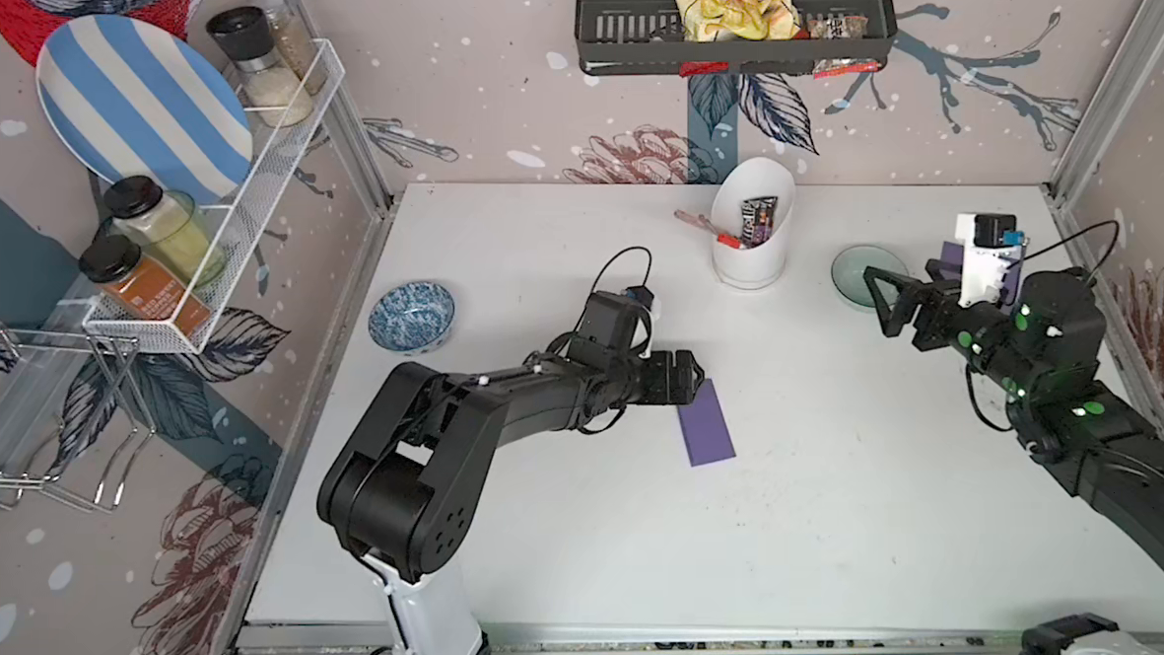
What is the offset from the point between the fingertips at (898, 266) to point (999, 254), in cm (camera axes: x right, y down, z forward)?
6.3, -1.4, -11.4
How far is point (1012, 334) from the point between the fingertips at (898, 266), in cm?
17.8
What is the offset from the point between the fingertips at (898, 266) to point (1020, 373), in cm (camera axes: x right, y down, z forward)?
6.5, 9.2, -15.2
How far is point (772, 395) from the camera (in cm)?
98.5
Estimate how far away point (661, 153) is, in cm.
124.2
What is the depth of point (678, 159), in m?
1.246
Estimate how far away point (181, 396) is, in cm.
81.8
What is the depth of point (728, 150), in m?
1.242
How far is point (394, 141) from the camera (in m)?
1.203
